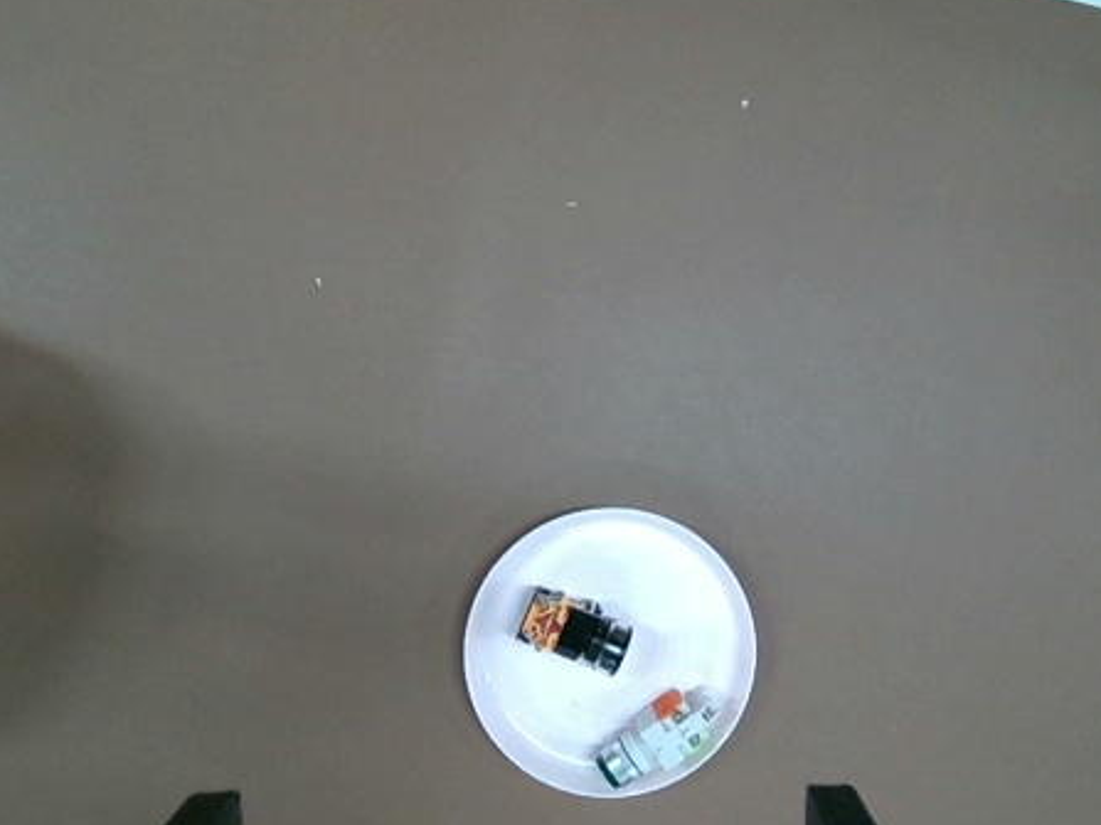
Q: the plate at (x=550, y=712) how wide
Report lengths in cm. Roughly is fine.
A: 19 centimeters
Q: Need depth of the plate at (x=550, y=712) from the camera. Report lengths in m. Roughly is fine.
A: 0.61 meters
